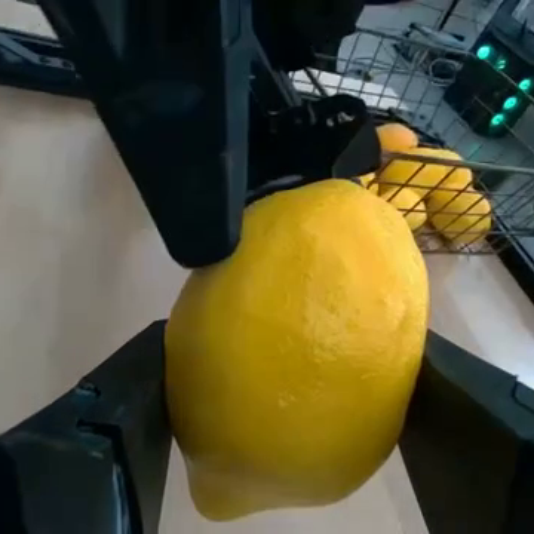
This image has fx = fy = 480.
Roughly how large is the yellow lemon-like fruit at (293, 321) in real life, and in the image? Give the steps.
Real span ~ 5.5 cm
Edges: (273, 195), (324, 503)
Span in the image = sqrt((324 - 273)**2 + (503 - 195)**2) = 312 px
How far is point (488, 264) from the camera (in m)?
0.484
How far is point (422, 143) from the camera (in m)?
0.591
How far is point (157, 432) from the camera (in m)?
0.081
